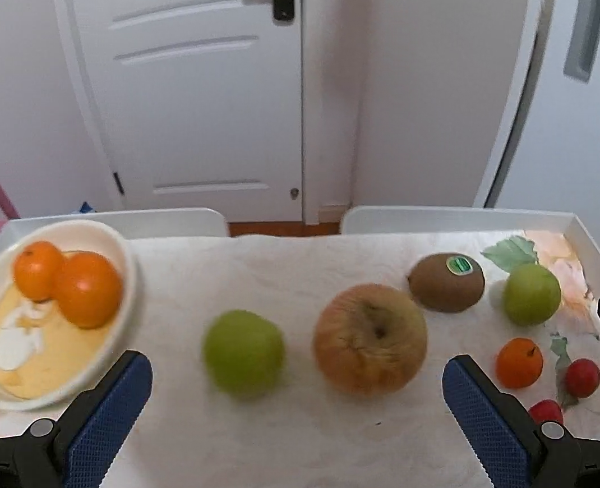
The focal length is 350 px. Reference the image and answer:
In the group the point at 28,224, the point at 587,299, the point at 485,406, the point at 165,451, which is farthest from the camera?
the point at 28,224

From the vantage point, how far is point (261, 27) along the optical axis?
89.1 cm

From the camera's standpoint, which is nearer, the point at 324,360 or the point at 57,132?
the point at 324,360

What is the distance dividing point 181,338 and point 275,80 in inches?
38.54

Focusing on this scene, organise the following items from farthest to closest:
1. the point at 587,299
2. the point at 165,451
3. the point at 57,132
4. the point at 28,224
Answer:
the point at 57,132 > the point at 28,224 > the point at 587,299 > the point at 165,451

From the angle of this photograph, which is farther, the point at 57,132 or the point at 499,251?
the point at 57,132

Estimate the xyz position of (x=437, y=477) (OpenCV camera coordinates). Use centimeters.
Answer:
(8.7, 14.6, 16.8)

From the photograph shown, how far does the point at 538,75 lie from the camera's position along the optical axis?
265 millimetres

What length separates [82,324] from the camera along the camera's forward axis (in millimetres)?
221

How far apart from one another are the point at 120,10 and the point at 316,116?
0.765m

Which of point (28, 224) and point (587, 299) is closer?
point (587, 299)

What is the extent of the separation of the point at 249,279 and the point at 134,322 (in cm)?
10.4

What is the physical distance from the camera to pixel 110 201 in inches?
51.05

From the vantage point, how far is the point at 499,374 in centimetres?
20.8

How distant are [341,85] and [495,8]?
2.664ft

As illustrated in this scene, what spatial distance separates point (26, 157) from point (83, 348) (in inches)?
35.33

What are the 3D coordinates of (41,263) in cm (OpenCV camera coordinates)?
(-22.5, 1.5, 23.9)

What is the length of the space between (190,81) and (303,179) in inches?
21.76

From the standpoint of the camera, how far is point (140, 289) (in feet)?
0.905

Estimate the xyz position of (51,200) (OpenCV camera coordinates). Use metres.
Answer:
(-0.807, -0.149, 0.907)

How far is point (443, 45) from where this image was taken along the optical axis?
1.364ft

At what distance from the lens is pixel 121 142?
44.82 inches

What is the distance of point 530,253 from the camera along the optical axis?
29.9cm
